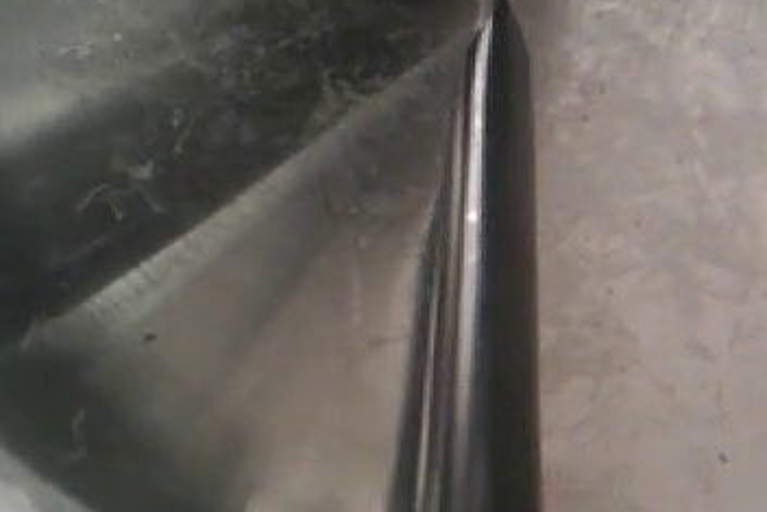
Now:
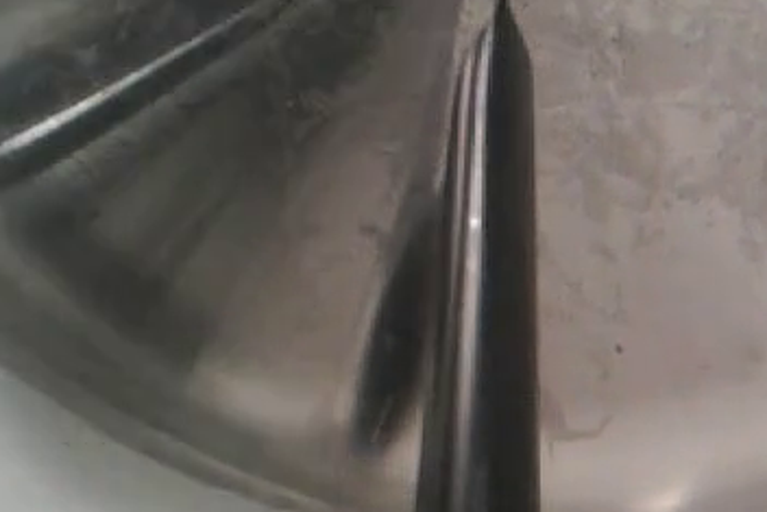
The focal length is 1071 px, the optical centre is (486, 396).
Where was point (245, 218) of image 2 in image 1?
[306, 336]
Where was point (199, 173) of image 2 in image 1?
[257, 289]
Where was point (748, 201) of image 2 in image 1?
out of view
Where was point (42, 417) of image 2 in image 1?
out of view
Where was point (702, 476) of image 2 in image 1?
out of view
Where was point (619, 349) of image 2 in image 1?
[724, 460]
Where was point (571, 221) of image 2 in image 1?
[663, 319]
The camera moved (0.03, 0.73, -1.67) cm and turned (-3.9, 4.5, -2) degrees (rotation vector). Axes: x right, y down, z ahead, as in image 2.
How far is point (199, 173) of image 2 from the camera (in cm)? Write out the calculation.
In image 1: (257, 289)
Lens distortion: small
Corrected for the turn = (257, 289) rotated by (3.9, -4.5, 2) degrees = (170, 202)
Parallax in x = 170 − 199 = -29 px
Pixels from centre = 170 − 486 = -316 px
Depth = (focal length × move right − pixels from centre × move ahead) / parallax = (1071 × 0.03 − (-316) × (-1.67)) / (-29) = (32.13 − 527.72) / (-29) = -495.59 / (-29) = 17.1 cm
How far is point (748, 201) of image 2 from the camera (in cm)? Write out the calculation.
In image 1: out of view, so can't triangulate
Depth by eye ≈ 19.4 cm
